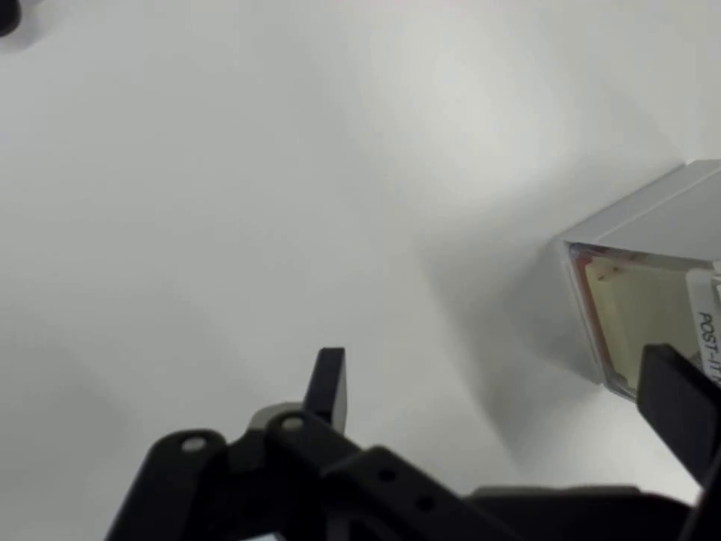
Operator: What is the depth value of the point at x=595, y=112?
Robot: 321 mm
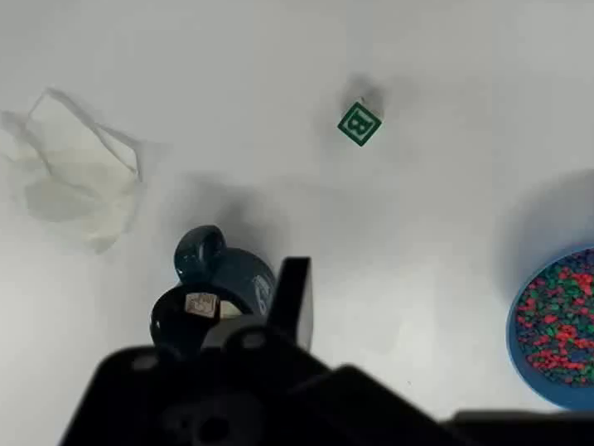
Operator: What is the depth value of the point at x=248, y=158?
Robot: 602 mm
